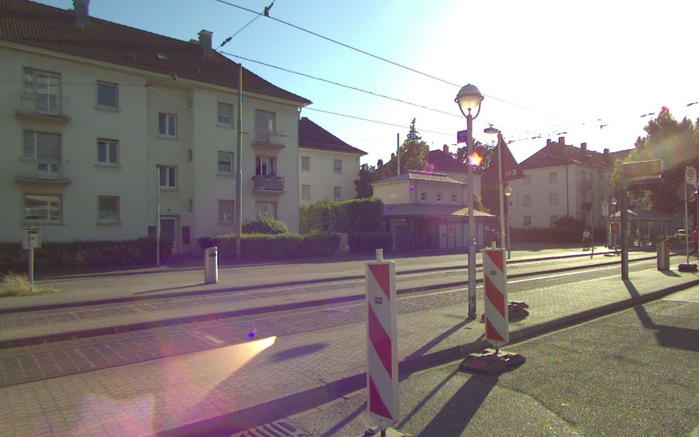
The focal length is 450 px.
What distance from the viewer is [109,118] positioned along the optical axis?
24.2 meters

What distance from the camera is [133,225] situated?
2476 centimetres

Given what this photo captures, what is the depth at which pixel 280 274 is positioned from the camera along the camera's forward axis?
16054 millimetres

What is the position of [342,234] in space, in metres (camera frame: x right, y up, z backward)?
(-0.48, -1.11, -31.84)

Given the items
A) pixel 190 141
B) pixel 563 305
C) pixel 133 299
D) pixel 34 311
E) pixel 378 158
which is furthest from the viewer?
pixel 378 158

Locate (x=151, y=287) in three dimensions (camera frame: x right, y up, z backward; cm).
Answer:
(-534, -180, -1239)

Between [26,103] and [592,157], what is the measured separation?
67.0 m

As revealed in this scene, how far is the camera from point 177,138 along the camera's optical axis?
27.0 meters

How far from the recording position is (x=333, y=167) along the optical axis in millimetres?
50370

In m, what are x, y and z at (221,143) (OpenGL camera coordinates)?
(-7.81, 4.41, -28.04)

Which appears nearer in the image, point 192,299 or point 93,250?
point 192,299

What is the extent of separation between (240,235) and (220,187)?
5165mm

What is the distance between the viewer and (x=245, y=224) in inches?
1042

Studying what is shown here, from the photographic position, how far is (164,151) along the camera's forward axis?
26.5 meters

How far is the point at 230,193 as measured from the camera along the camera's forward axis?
2827cm

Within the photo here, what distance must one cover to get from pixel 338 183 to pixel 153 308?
41381 mm

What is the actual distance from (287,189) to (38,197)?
45.3 ft

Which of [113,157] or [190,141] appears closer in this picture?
[113,157]

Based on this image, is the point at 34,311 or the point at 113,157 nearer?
the point at 34,311

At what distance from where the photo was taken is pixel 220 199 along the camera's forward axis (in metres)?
28.1

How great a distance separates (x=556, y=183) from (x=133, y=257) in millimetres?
56096

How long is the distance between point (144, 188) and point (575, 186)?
5377cm

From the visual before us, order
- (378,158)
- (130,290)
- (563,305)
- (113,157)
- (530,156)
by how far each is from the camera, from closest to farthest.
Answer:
(563,305) → (130,290) → (113,157) → (378,158) → (530,156)
